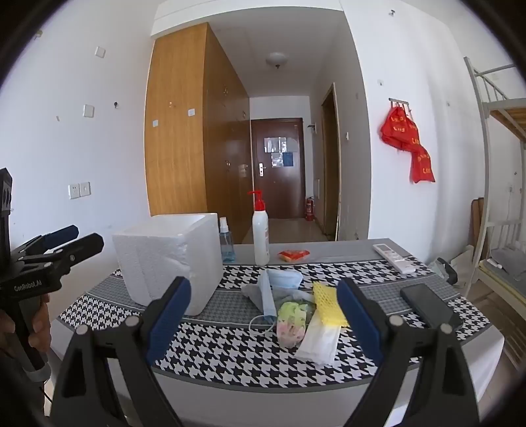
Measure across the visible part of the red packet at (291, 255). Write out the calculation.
Real size ≈ 7.8 cm
Edges: (279, 256), (307, 255)
Apparent size = √((307 − 279)² + (256 − 255)²) = 28 px
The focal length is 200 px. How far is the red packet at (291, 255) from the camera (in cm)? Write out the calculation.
Distance from the camera = focal length × real size / apparent size = 200 × 7.8 / 28 = 55.7 cm
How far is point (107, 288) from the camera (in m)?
0.397
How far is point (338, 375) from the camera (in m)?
0.197
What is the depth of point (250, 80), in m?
2.716
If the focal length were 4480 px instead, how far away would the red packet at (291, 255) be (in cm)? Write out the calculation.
Distance from the camera = focal length × real size / apparent size = 4480 × 7.8 / 28 = 1248.0 cm
